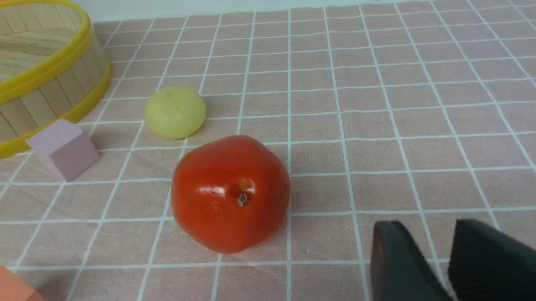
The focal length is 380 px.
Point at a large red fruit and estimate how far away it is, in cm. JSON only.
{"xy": [231, 180], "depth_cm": 22.0}
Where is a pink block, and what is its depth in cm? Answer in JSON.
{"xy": [62, 146], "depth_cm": 30.9}
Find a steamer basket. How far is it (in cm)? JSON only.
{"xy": [55, 64], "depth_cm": 35.2}
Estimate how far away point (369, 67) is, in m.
0.421
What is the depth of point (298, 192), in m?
0.304
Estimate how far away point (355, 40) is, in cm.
46.4
